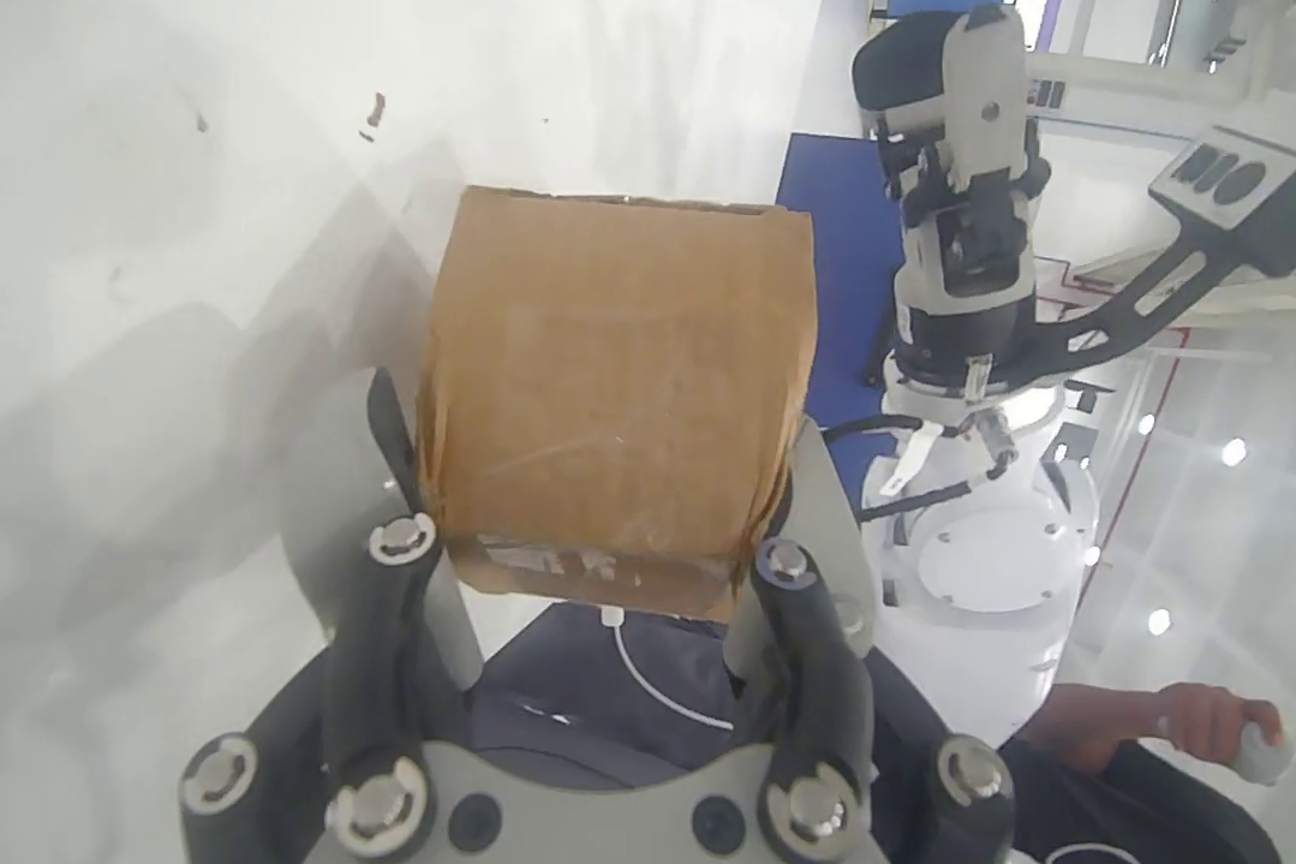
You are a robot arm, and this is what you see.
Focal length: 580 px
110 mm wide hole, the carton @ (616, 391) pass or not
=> Yes
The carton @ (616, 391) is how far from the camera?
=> 110 mm
